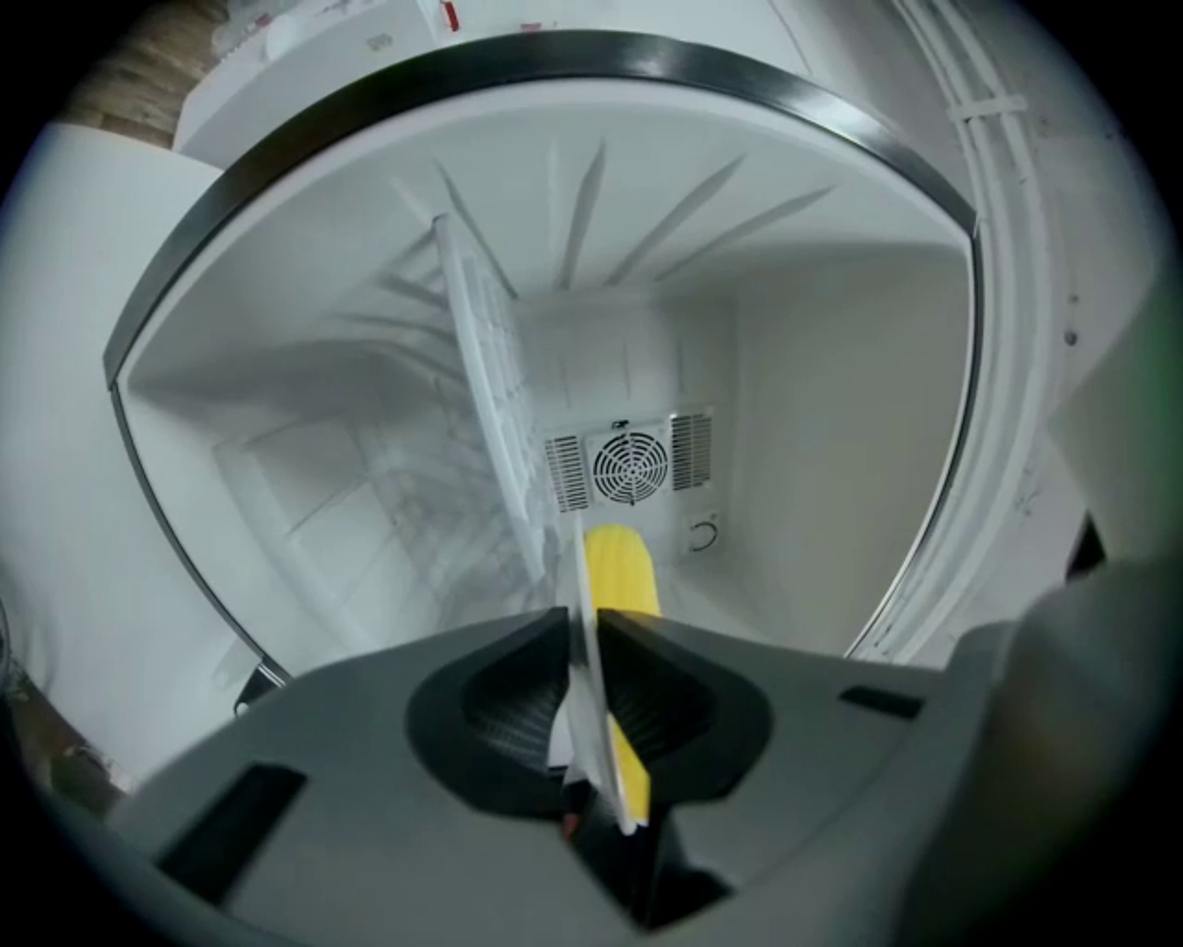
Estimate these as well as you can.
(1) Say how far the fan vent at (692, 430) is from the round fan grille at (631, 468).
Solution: 8.0 cm
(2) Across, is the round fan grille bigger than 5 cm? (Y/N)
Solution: Y
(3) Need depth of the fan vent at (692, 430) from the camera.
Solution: 29.1 cm
